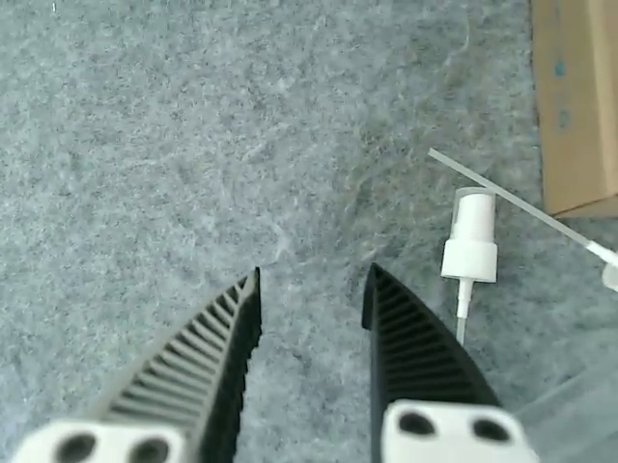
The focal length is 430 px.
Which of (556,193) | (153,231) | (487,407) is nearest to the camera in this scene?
(487,407)

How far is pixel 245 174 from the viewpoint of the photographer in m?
0.208

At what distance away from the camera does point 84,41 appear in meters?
0.227

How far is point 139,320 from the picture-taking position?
20.8 cm

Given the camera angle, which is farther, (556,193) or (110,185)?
(110,185)

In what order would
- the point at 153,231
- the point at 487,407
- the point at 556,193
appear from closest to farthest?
the point at 487,407 < the point at 556,193 < the point at 153,231

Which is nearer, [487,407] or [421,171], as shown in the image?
[487,407]

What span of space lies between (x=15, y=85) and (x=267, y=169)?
14.4cm

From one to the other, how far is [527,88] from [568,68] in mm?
24

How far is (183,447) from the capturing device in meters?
0.072

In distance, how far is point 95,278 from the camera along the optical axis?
0.212 metres

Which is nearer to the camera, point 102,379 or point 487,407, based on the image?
point 487,407

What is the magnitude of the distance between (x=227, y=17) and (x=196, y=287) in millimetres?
135

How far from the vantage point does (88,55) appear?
22.6cm

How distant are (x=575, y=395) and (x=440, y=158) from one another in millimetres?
115

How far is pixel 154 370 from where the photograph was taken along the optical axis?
0.301 ft

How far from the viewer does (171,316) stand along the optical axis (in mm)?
206

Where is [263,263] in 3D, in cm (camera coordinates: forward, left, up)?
(20.3, 2.1, -1.3)

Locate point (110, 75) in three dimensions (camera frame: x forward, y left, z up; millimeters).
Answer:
(223, 101, 82)

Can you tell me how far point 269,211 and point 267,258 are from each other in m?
0.022

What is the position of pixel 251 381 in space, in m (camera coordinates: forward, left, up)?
(0.199, 0.026, -0.066)

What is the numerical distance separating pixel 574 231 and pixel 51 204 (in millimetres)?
246

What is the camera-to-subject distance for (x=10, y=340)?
215 mm
